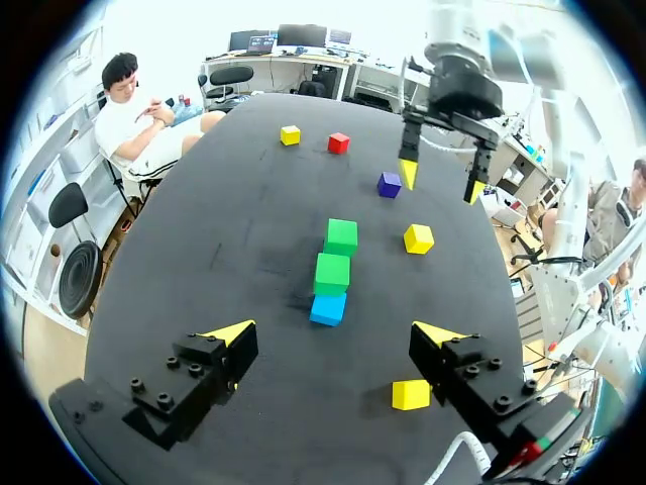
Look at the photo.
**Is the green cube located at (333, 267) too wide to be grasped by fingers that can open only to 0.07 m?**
no

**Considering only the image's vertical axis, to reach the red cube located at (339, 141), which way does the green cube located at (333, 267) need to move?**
up

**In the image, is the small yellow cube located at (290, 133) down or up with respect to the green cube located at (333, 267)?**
up

